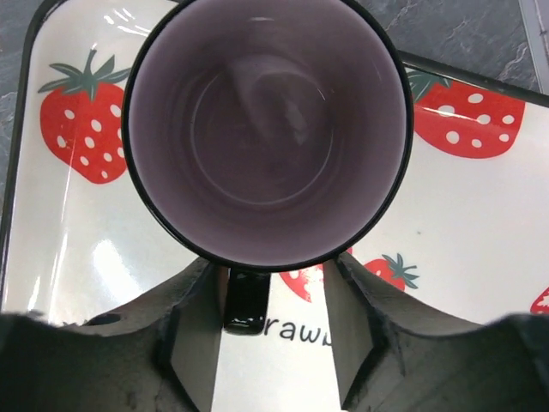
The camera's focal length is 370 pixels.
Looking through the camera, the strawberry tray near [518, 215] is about 22 cm away.
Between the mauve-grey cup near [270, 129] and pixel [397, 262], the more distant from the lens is pixel [397, 262].
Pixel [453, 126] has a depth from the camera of 20 cm.
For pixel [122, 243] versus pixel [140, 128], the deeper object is pixel [122, 243].
